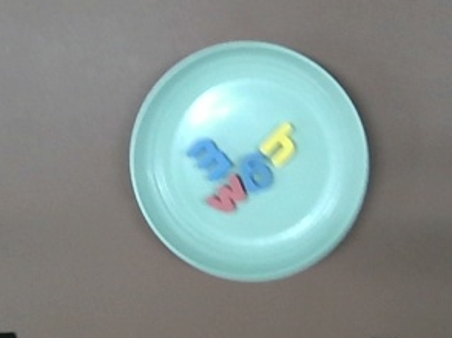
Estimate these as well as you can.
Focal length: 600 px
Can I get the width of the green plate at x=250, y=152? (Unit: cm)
The green plate at x=250, y=152: about 20.0 cm.
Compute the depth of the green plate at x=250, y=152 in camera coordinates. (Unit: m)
Its depth is about 0.520 m.
